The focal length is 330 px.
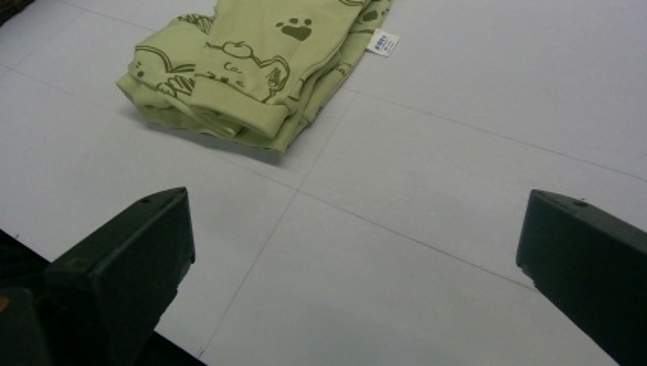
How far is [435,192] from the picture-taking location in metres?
0.204

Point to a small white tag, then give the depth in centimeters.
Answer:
(383, 41), 27.2 centimeters

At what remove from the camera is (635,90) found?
22.8cm

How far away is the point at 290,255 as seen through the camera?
0.194 metres

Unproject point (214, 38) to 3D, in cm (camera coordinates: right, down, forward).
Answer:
(-8.0, -10.5, 24.2)

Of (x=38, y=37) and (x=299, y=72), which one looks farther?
(x=38, y=37)

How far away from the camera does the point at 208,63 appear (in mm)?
226

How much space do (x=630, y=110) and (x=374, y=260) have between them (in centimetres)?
20.1

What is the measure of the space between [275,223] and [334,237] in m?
0.038

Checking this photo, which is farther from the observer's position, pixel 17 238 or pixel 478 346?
pixel 17 238

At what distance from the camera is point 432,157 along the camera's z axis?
217 millimetres

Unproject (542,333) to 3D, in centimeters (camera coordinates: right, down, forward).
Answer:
(10.9, 7.5, 16.3)

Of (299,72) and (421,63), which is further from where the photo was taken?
(421,63)

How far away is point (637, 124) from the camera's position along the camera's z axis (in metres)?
0.214

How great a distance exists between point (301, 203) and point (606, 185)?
18.4 centimetres

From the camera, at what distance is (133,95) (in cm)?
23.5

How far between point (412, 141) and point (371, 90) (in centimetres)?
5.4

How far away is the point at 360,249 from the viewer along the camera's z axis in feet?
0.630
